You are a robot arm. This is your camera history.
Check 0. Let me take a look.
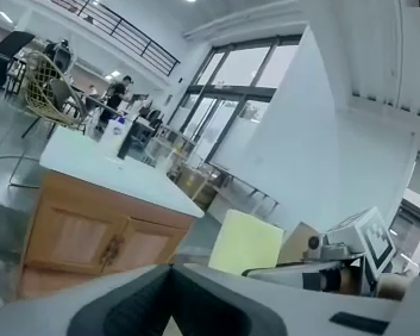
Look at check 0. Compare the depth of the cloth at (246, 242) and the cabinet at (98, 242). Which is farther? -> The cabinet
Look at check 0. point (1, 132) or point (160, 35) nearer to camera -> Point (1, 132)
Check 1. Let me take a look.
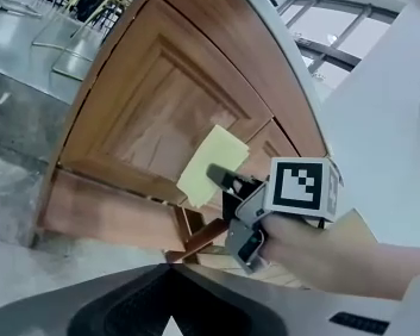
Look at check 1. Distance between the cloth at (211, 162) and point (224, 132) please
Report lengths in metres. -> Approximately 0.06 m
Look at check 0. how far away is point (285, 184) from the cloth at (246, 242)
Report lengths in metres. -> Approximately 2.68 m
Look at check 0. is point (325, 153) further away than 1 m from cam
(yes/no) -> Yes
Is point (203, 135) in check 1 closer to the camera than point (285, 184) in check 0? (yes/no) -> Yes
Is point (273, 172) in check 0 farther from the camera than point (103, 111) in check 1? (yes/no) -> Yes
